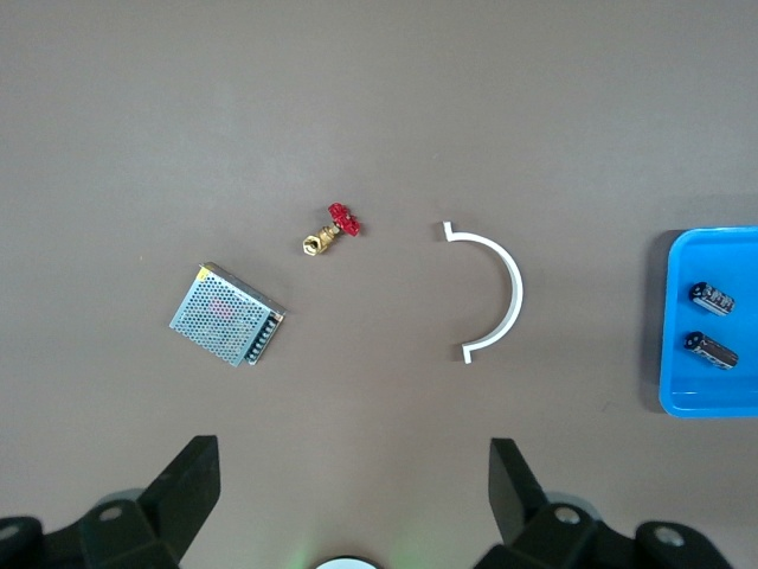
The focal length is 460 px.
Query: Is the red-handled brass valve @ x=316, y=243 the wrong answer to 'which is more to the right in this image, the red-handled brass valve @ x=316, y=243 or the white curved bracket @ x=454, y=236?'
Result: yes
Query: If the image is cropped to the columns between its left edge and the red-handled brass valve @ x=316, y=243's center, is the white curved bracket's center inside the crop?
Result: no
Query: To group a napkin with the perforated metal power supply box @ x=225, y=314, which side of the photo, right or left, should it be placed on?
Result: left
